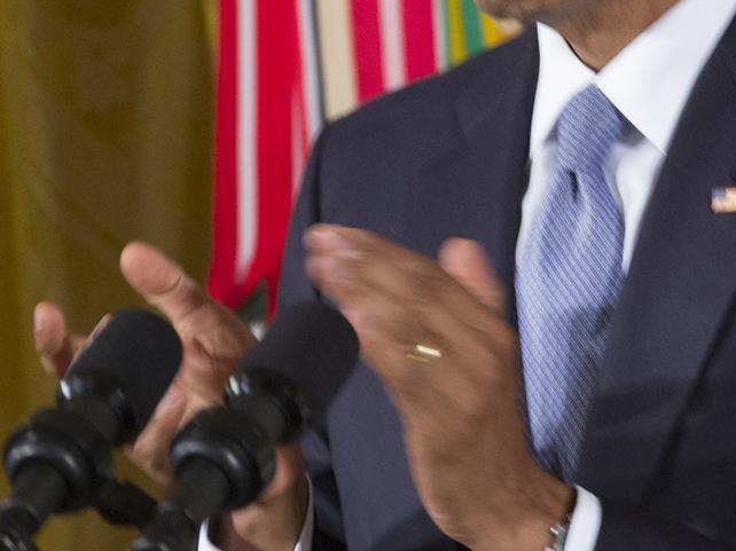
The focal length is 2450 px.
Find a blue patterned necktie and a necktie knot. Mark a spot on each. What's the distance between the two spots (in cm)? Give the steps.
Blue patterned necktie: pixel (570, 282), depth ~ 148.3 cm
Necktie knot: pixel (587, 130), depth ~ 150.3 cm
Difference across the image ~ 9.4 cm
Depth difference = 150.3 - 148.3 = 2.0 cm
Straight-line distance = sqrt(difference across the image**2 + depth difference**2) = sqrt(9.4**2 + 2.0**2) = 9.6 cm
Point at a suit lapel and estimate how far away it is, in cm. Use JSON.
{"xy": [701, 237], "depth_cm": 144.9}
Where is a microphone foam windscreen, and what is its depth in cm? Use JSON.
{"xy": [308, 352], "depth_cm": 116.2}
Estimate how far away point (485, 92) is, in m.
1.630
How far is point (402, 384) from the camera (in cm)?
121.6
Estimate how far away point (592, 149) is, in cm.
149.5
